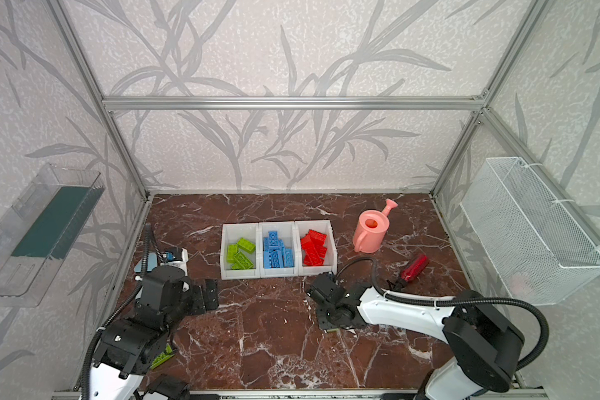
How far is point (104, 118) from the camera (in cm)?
97.3
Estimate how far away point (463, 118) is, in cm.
102.6
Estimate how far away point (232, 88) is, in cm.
94.3
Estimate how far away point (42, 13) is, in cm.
74.4
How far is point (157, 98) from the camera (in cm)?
95.7
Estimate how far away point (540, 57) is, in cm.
78.7
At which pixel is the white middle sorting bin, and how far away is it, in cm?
(284, 230), 106.3 cm
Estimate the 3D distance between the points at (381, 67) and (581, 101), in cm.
46.8
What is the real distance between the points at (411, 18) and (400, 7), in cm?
4.7
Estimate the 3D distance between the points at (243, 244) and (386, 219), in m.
0.48
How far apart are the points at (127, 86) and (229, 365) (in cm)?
87.0
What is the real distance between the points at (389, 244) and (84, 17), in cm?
111.6
